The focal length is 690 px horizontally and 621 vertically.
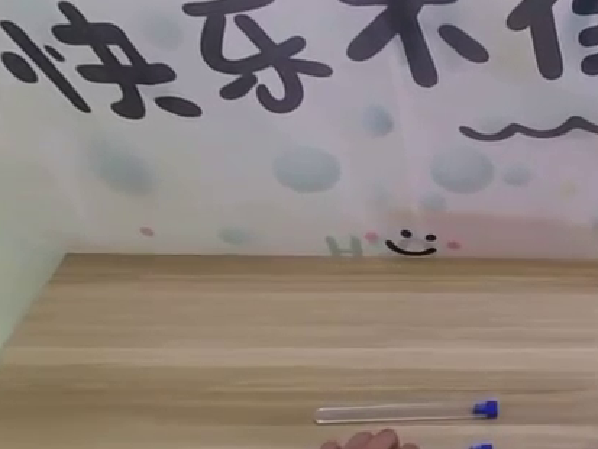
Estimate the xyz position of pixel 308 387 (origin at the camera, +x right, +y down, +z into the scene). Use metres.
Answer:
(0.008, 0.164, 0.652)

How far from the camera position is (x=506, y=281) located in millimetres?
702

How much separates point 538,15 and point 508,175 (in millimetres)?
189

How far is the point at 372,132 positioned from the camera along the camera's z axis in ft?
2.067

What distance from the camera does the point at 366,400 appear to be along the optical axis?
24.74 inches

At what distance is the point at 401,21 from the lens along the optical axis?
53.1 centimetres

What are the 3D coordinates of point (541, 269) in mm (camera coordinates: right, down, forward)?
(251, 52, 704)

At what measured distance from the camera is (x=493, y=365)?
2.043 feet

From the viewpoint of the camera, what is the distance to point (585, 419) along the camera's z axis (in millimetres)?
562

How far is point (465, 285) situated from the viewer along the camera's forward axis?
708mm

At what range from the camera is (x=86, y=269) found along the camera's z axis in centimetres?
84.7

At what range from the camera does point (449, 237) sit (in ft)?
2.383

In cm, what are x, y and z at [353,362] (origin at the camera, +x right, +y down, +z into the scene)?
(4.9, 14.3, 66.2)
